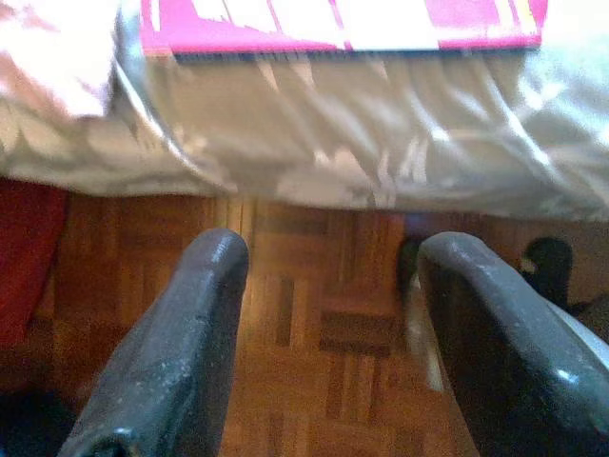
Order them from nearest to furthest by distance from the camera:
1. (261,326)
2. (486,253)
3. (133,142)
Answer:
(486,253) → (133,142) → (261,326)

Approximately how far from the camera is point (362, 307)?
678 mm

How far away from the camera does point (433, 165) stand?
24.3 cm

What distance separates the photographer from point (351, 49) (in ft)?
0.660

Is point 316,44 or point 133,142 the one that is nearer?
point 316,44

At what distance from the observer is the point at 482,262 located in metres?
0.079

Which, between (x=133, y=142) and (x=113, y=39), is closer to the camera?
(x=113, y=39)

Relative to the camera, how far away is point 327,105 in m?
0.223

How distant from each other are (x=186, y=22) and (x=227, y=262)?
0.573 ft

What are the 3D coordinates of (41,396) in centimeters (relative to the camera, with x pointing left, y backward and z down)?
(54.4, -78.3, 35.0)

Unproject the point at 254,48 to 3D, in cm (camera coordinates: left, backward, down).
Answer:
(2.7, -20.4, -9.6)

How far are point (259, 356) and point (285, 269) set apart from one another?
0.172 metres

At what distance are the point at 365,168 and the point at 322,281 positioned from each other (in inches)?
17.67

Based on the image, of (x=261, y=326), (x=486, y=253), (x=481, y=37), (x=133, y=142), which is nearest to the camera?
(x=486, y=253)

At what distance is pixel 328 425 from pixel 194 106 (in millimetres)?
659

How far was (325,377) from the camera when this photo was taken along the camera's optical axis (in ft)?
2.293

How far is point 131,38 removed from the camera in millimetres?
218

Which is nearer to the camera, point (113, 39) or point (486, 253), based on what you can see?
point (486, 253)

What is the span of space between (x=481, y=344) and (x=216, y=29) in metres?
0.201

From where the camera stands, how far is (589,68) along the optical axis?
20.1 cm

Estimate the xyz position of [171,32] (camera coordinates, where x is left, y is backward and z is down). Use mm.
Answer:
(72, -205, -105)

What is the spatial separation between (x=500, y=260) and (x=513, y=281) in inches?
0.42

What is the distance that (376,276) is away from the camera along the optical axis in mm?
669
